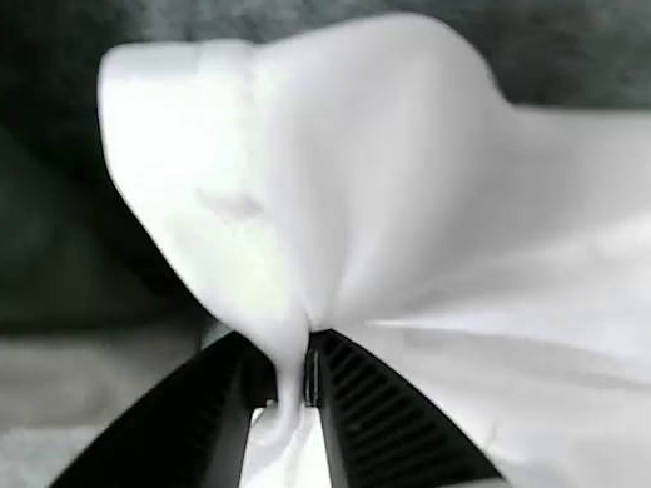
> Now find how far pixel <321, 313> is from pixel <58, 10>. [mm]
They're about 79 mm apart.
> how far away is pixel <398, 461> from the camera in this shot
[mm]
It's 88 mm away.
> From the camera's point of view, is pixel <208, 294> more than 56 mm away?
yes
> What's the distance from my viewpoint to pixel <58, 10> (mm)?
89 mm, roughly.
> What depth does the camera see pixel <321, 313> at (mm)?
I'd estimate 130 mm.
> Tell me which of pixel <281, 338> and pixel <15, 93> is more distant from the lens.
Looks like pixel <281, 338>.
